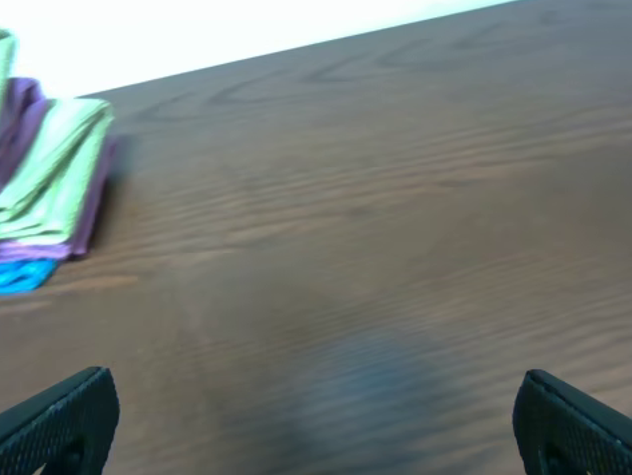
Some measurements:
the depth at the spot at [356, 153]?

397 mm.

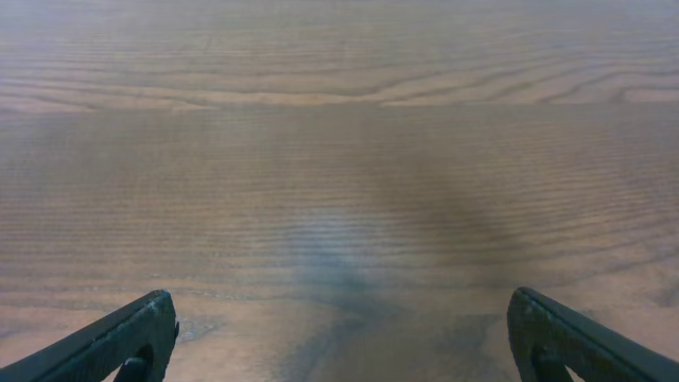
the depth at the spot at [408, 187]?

248 mm.

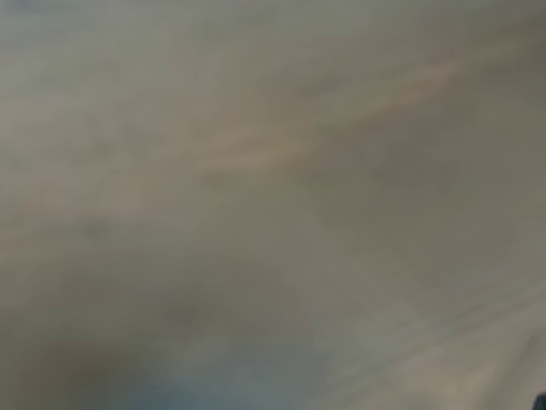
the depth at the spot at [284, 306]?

429 mm.

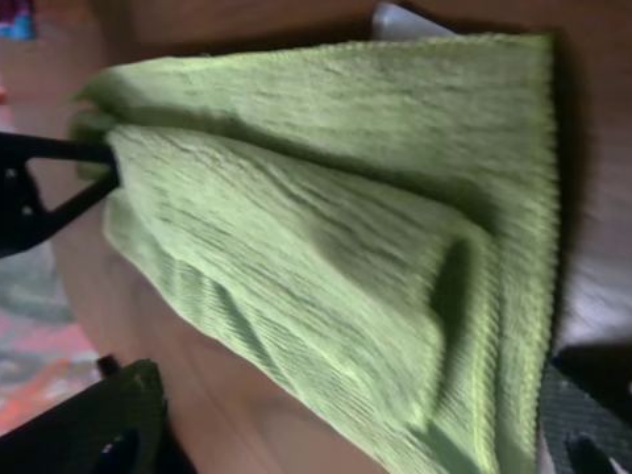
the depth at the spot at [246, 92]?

145 mm.

